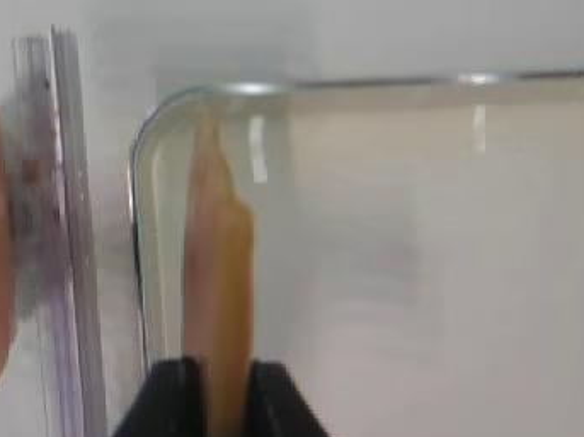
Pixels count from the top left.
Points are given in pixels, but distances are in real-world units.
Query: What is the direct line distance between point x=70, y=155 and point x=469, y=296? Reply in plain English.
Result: A straight line from point x=70, y=155 to point x=469, y=296 would be 6.6 in long.
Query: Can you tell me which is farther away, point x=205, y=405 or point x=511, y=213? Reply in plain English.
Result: In terms of distance to the camera, between point x=205, y=405 and point x=511, y=213 the larger belongs to point x=511, y=213.
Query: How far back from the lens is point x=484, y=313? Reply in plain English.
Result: Seen from the camera, point x=484, y=313 lies at a depth of 13.7 in.
